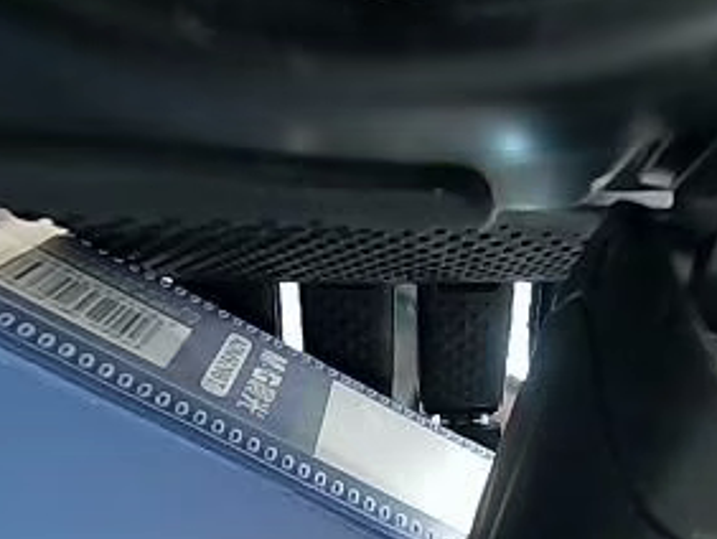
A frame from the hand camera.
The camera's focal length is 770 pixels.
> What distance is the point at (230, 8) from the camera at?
The point at (230, 8) sits 0.053 meters from the camera.
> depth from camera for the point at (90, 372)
The z-distance from the camera to the point at (90, 372) is 0.088 meters.
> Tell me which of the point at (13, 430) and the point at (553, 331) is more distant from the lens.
Given the point at (13, 430) and the point at (553, 331), the farther one from the lens is the point at (13, 430).
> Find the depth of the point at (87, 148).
From the look of it, the point at (87, 148) is 0.063 meters from the camera.
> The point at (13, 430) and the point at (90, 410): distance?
distance from the point at (13, 430) to the point at (90, 410) is roughly 0.009 meters
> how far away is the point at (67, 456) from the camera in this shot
Relative to the camera, the point at (67, 456) sits at a depth of 0.089 meters.
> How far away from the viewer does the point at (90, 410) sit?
The point at (90, 410) has a depth from the camera of 0.086 meters.
